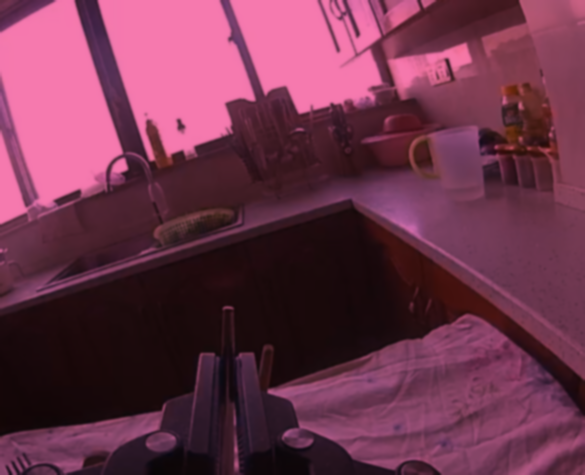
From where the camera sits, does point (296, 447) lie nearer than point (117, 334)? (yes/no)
yes

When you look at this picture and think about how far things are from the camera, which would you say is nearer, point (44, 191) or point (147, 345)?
point (147, 345)

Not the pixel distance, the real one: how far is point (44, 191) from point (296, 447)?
195.7 cm

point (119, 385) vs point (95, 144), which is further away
point (95, 144)

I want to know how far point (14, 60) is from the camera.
142.4 cm

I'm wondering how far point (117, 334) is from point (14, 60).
148.8 cm

